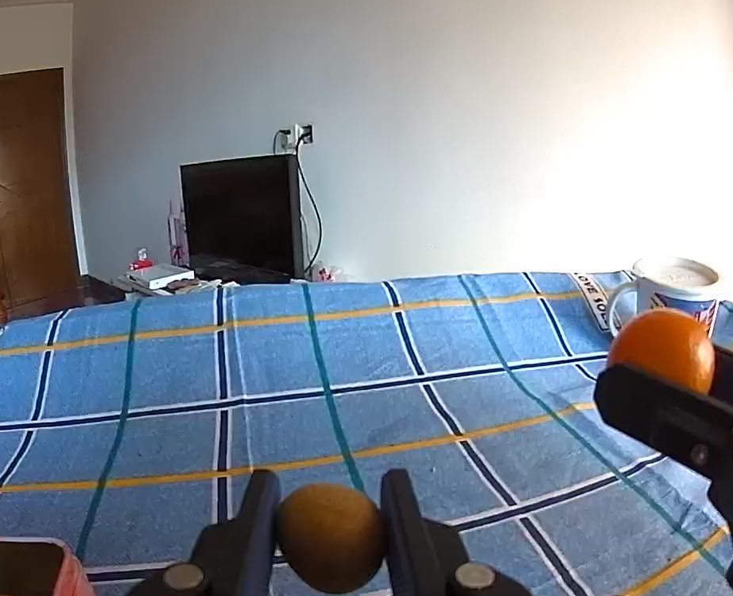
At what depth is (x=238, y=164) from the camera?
1761 millimetres

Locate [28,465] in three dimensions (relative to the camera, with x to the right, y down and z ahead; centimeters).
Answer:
(-23.1, 10.8, 25.9)

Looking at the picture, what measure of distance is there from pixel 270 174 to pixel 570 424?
1.503 metres

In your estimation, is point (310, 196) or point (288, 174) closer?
point (288, 174)

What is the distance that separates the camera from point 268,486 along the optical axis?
10.5 centimetres

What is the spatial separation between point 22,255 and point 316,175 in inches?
128.29

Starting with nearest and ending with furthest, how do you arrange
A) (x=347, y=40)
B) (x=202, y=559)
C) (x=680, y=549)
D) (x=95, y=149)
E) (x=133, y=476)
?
(x=202, y=559) → (x=680, y=549) → (x=133, y=476) → (x=347, y=40) → (x=95, y=149)

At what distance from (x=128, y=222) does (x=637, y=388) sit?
11.359 ft

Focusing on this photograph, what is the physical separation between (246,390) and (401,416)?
11.8 centimetres

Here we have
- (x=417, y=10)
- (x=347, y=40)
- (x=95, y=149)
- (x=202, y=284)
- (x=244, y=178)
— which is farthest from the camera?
(x=95, y=149)

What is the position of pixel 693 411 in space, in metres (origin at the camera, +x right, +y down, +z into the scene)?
(0.079, 0.024, 0.095)

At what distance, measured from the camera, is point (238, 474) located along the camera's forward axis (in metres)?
0.267

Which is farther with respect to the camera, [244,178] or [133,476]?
[244,178]

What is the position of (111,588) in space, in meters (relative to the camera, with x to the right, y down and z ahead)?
(-0.117, 0.132, 0.173)

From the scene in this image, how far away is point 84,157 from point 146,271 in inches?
83.26

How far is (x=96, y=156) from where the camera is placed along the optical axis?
10.813ft

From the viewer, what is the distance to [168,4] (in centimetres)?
220.7

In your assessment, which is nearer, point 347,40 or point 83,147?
point 347,40

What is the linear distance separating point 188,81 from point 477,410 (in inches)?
95.67

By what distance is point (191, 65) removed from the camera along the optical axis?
7.083 feet

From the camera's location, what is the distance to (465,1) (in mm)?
1207

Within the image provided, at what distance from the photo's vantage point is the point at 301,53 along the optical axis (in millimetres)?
1669

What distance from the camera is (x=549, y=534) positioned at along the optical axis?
217 millimetres
